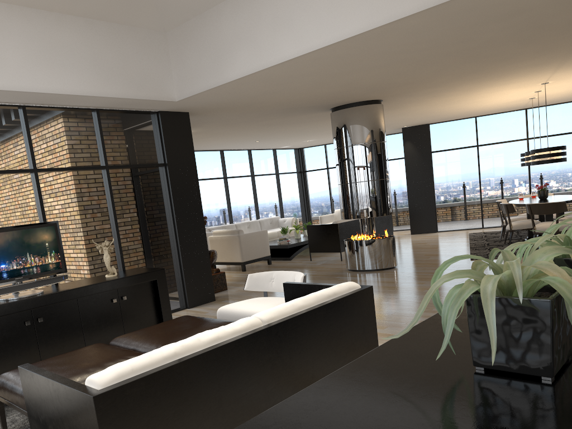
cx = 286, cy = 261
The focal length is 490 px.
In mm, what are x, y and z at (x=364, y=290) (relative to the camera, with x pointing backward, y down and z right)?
(-3324, 192, 529)

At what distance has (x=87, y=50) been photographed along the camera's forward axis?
531cm

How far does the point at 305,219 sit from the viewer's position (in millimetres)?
15028

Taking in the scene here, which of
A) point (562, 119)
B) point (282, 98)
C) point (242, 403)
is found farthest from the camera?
point (562, 119)

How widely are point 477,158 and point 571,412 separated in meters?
12.4

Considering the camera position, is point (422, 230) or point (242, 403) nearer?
point (242, 403)

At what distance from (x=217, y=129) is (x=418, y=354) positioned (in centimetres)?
843

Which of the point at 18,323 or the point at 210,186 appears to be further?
the point at 210,186

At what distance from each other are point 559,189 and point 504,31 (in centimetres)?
810

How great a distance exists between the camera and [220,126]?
864 centimetres

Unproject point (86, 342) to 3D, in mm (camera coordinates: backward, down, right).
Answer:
(-5270, 859, -2134)

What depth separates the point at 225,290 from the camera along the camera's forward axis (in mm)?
8059

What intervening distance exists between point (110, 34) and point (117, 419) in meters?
4.89

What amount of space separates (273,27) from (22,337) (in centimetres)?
393

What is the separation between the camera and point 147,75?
5847mm

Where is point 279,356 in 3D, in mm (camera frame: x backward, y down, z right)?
(-2714, 522, -38)

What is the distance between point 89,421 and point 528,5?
14.6 ft

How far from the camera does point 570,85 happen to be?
8744mm

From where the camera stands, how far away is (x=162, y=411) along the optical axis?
7.12 ft

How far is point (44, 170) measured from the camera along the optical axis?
557 centimetres

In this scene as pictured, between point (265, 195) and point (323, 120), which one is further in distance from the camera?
point (265, 195)

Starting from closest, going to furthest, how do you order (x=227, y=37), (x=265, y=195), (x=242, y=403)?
(x=242, y=403)
(x=227, y=37)
(x=265, y=195)

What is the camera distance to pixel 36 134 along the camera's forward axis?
5.55 m
